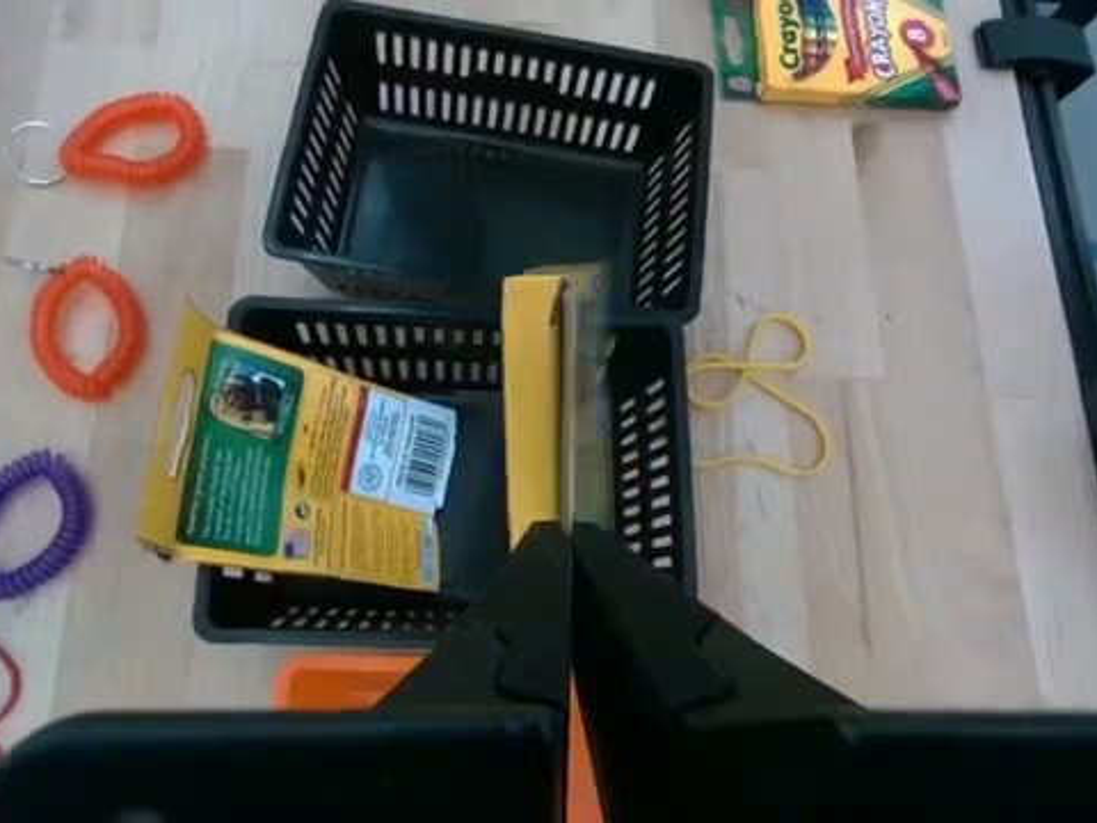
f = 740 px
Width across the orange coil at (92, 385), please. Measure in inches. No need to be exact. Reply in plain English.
I'd put it at 2 inches.
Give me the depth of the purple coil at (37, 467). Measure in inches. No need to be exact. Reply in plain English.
11 inches or so.
